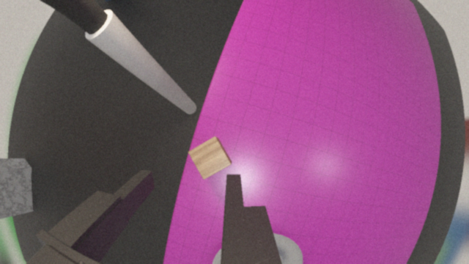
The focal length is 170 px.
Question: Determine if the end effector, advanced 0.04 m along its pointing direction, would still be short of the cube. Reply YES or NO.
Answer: YES

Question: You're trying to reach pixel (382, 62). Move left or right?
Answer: right

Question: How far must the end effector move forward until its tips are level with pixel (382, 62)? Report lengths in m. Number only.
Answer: 0.164

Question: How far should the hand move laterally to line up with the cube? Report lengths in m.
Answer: right: 0.008

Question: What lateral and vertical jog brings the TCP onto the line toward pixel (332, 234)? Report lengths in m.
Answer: right: 0.212, down: 0.160

